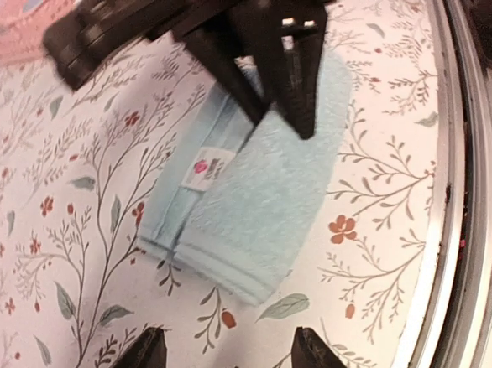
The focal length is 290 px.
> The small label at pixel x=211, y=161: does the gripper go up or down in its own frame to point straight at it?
Up.
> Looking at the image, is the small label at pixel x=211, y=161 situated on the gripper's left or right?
Left.
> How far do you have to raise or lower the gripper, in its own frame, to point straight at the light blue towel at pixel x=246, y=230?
Up: 1.0in.
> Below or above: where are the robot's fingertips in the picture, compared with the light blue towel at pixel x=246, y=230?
Below.
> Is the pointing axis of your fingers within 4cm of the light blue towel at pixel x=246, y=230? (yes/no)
Yes.
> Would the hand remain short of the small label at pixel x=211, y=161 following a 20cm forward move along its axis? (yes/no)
No.
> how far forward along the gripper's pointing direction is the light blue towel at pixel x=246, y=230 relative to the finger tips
About 1.4in.
